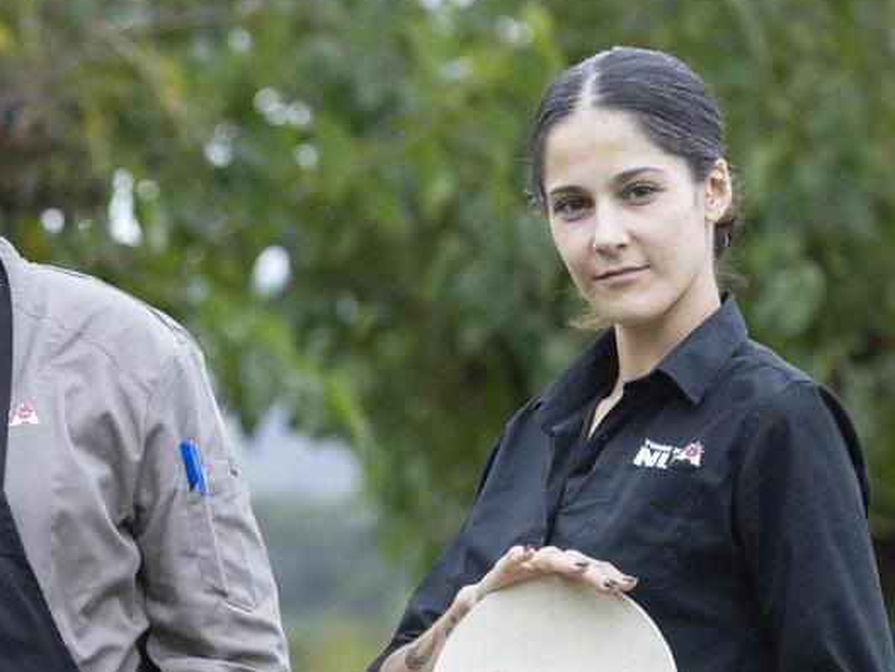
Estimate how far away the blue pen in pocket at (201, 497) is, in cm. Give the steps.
Opposite edges: (187, 438), (226, 596)
True size ~ 19.0 cm
Size in the image = sqrt((226 - 187)**2 + (596 - 438)**2) = 163 px
Focal length ~ 5120 px
Distance from the camera = focal length * true size / size in the image = 5120 * 19.0 / 163 = 596.8 cm
